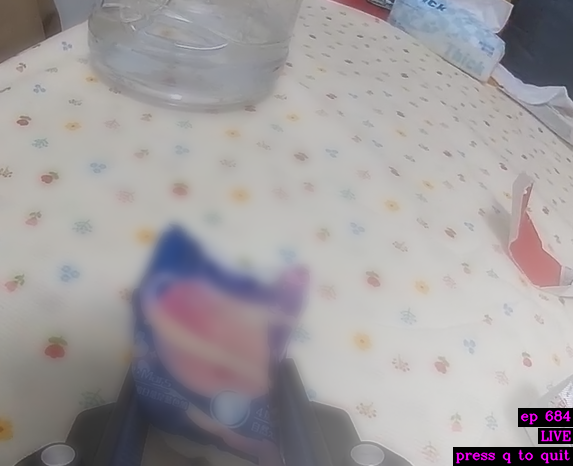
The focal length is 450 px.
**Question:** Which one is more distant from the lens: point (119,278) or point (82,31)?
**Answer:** point (82,31)

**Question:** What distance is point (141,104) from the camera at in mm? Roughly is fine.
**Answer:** 219

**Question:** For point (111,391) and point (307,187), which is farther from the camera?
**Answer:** point (307,187)

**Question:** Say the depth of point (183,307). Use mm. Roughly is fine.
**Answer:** 109

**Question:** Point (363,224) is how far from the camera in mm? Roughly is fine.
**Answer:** 205

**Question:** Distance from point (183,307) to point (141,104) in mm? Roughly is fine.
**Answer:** 149

